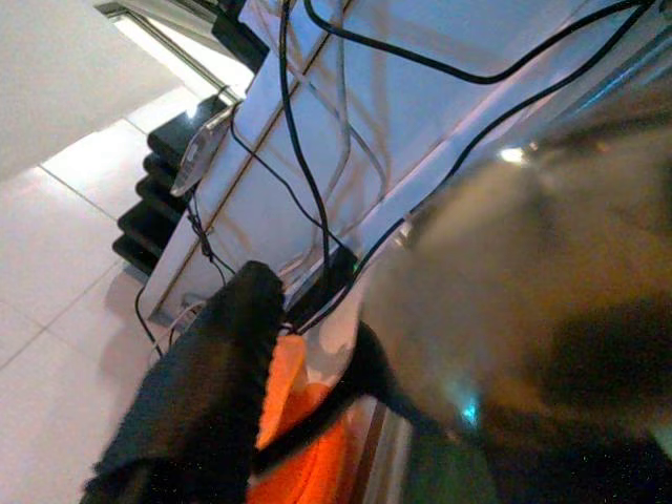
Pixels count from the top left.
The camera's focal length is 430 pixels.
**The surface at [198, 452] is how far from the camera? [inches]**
2.5 inches

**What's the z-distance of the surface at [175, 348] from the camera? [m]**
0.076 meters

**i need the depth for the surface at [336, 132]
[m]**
0.458 meters

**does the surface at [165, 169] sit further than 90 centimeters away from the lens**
no

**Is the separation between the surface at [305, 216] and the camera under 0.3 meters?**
no

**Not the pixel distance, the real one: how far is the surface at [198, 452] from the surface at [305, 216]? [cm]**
49.4 centimeters

